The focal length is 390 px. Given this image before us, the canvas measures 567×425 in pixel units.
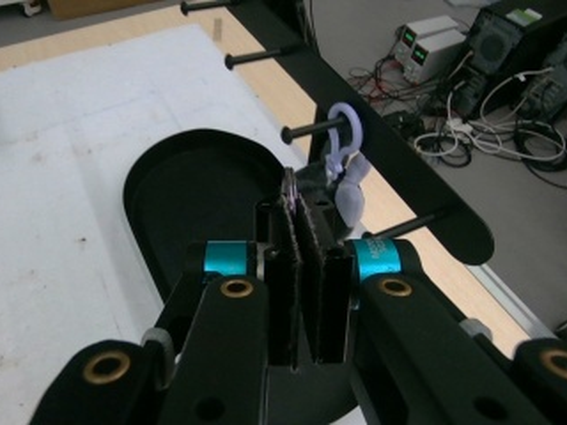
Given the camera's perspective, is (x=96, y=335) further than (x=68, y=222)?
No

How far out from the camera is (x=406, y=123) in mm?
1428

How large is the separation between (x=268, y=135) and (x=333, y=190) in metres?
0.23

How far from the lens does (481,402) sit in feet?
0.16

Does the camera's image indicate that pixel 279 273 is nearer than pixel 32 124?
Yes

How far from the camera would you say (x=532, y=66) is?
1.37 m

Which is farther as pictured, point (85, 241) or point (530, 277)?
point (530, 277)

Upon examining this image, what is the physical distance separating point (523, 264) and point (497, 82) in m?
0.62

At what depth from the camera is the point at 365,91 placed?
1554 mm

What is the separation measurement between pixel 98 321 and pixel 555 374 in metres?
0.32

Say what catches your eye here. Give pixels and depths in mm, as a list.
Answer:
- peg (310, 131): 188 mm

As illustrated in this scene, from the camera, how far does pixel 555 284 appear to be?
1137 mm

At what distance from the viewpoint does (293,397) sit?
0.29 metres

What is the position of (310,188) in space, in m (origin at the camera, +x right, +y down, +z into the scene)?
(0.016, -0.015, 0.238)

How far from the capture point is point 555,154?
55.10 inches

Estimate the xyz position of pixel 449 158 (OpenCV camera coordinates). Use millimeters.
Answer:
(566, -186, 1375)

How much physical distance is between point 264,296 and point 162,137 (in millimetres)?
396

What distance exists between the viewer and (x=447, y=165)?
1358 mm
